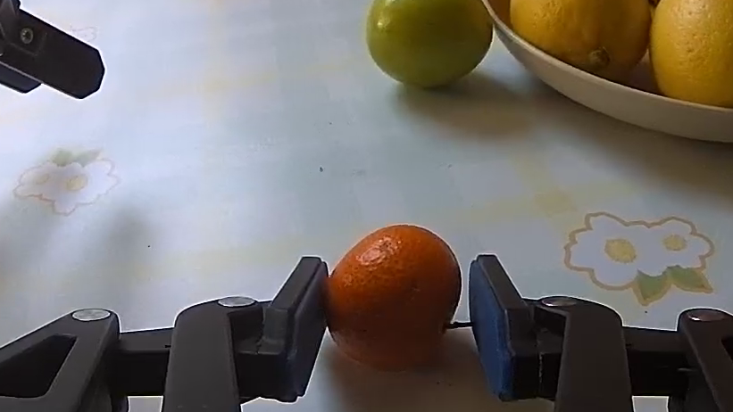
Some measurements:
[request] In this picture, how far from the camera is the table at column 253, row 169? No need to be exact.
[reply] approx. 23 cm
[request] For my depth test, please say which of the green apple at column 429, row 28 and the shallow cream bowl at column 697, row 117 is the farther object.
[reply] the green apple
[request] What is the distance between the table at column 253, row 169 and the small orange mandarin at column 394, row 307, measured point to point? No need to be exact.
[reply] approx. 12 cm
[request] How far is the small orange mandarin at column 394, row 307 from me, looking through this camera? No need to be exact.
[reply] approx. 12 cm
